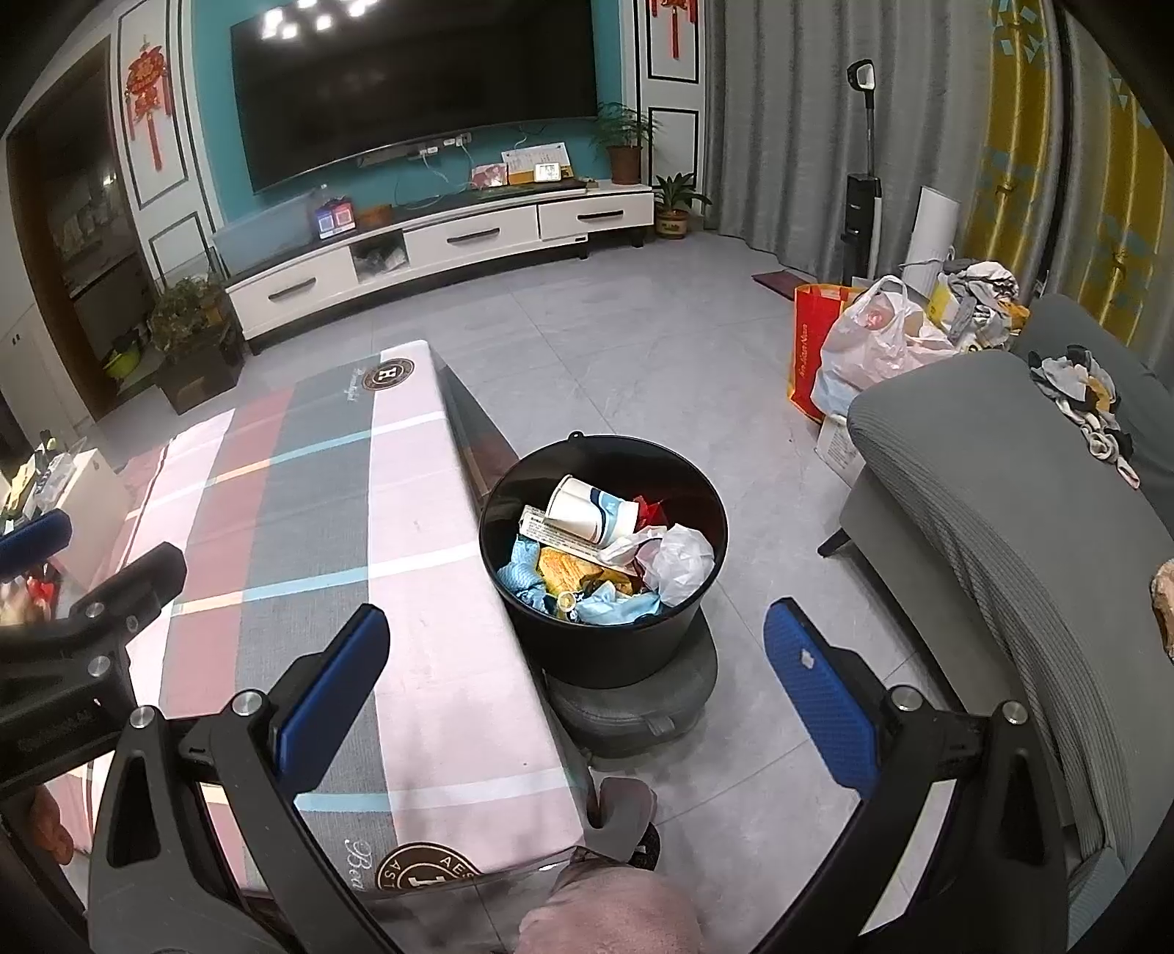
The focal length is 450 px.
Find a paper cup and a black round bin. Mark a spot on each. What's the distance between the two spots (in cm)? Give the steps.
Paper cup: pixel (580, 508), depth ≈ 43.3 cm
Black round bin: pixel (596, 657), depth ≈ 37.8 cm
Gap in the image plane ≈ 13.1 cm
Depth gap = 43.3 − 37.8 = 5.5 cm
Total distance = √(gap in the image plane² + depth gap²) = √(13.1² + 5.5²) = 14.2 cm
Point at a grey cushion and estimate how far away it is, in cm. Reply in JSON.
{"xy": [947, 465], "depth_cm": 47.5}
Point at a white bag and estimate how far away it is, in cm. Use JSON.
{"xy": [882, 336], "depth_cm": 71.4}
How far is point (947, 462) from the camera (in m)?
0.48
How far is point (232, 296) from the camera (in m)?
1.41
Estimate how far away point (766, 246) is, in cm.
211.5
